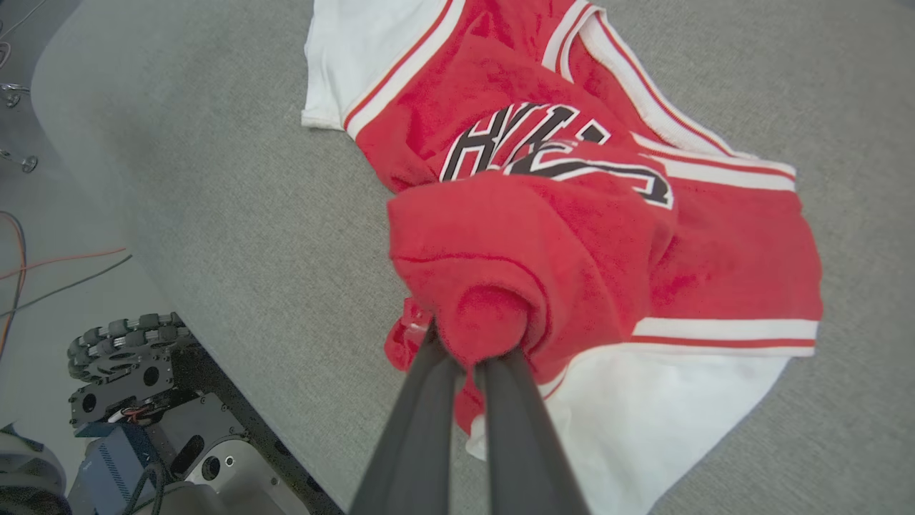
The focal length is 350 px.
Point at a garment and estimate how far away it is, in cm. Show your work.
Location: (490, 116)
Edge pixels: (310, 30), (755, 402)
Size in pixels = √((755 - 310)² + (402 - 30)²) = 580 px
Real size ≈ 34.3 cm
Distance from the camera = focal length × real size / size in pixels = 350 × 34.3 / 580 = 20.7 cm
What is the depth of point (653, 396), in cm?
15.5
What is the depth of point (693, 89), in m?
0.194
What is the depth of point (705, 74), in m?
0.195
